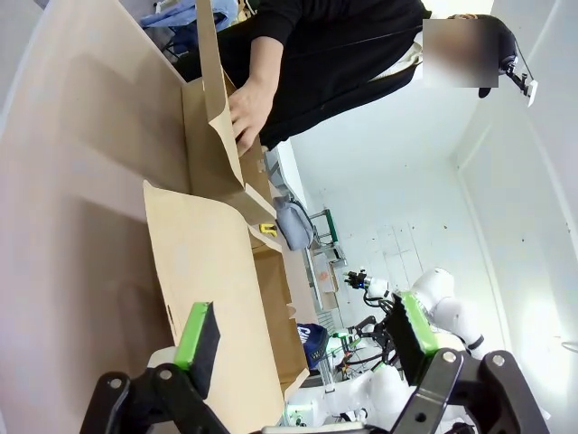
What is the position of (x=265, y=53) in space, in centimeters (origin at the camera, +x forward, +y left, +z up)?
(56.3, 4.4, 31.6)

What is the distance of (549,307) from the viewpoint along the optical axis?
2.555 metres

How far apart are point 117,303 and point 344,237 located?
372.3 cm

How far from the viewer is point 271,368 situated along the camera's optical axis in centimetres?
36.3

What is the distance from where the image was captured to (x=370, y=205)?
155.90 inches

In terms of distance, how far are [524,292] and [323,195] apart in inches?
106.81

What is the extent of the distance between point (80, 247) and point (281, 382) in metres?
0.363

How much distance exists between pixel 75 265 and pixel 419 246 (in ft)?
13.057

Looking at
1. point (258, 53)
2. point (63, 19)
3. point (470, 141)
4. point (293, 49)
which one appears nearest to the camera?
point (63, 19)

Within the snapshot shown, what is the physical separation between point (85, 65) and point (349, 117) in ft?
9.861

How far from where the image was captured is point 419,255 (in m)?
3.758

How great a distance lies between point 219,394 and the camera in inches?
9.21

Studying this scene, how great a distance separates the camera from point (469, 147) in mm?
3604

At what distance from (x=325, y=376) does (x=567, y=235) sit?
8.168ft

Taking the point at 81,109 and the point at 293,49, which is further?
the point at 293,49

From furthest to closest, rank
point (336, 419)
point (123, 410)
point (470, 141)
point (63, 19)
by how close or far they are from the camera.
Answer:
point (470, 141), point (336, 419), point (63, 19), point (123, 410)

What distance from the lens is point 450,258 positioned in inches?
146.16

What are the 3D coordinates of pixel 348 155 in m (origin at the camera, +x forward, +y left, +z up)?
(3.551, -0.661, 0.739)

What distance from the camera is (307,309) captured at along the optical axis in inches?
42.75

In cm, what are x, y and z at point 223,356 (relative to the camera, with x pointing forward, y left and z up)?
(26.9, 5.7, -11.9)

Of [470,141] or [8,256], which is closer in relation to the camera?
[8,256]

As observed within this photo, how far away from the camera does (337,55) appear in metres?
0.704

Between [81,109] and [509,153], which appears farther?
[509,153]
